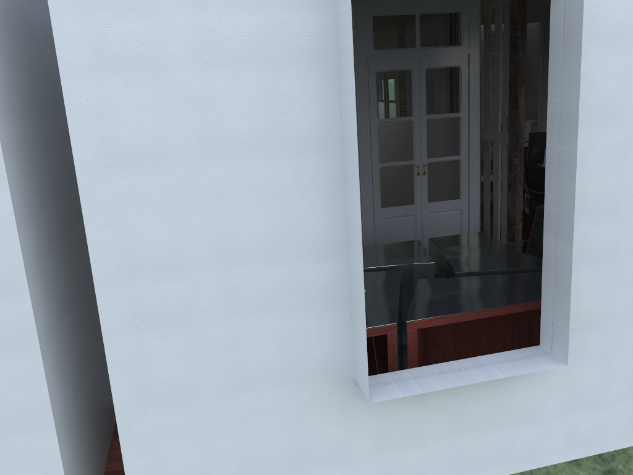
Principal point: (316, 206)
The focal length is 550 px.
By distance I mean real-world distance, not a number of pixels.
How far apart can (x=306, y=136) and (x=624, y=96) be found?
1494 mm

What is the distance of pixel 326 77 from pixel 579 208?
136cm

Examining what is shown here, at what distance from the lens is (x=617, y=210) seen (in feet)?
8.62

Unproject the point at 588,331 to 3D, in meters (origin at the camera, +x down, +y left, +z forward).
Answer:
(0.62, -1.36, 2.74)

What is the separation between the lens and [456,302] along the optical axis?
3306 millimetres

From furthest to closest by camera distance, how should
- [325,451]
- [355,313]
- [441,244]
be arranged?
1. [441,244]
2. [325,451]
3. [355,313]

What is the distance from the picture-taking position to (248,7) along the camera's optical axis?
2.07 m

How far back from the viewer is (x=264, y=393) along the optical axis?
241cm

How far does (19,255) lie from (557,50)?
232cm

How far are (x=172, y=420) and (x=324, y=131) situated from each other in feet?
4.55

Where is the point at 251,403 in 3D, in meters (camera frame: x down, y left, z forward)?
(0.86, 0.29, 2.41)

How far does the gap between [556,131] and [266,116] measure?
1264mm

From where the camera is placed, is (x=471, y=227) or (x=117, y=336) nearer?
(x=117, y=336)

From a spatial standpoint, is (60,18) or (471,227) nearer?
(60,18)

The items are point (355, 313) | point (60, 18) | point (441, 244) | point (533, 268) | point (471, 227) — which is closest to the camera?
point (60, 18)

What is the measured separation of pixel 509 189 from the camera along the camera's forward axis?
5574 millimetres

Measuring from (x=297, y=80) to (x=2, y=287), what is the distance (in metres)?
1.38

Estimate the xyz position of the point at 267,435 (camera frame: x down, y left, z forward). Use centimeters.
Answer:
(103, 22, 246)

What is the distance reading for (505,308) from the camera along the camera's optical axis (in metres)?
3.23

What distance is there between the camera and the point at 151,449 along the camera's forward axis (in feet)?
7.70

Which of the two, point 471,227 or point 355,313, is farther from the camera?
point 471,227

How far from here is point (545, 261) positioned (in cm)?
257

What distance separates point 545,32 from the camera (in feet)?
27.2
